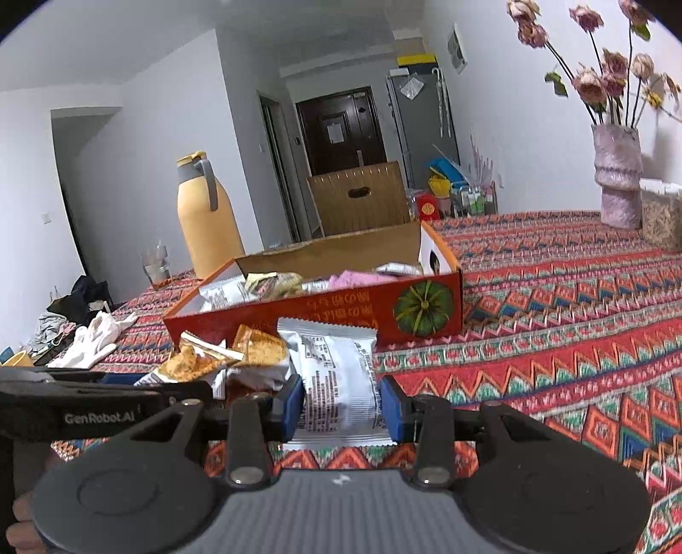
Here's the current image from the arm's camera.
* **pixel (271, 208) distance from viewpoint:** 3.17 meters
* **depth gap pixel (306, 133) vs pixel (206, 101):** 2.03 meters
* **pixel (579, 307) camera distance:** 0.28 meters
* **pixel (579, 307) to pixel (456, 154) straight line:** 2.95 meters
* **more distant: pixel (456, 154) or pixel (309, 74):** Pixel (309, 74)
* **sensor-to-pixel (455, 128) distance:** 2.52 meters
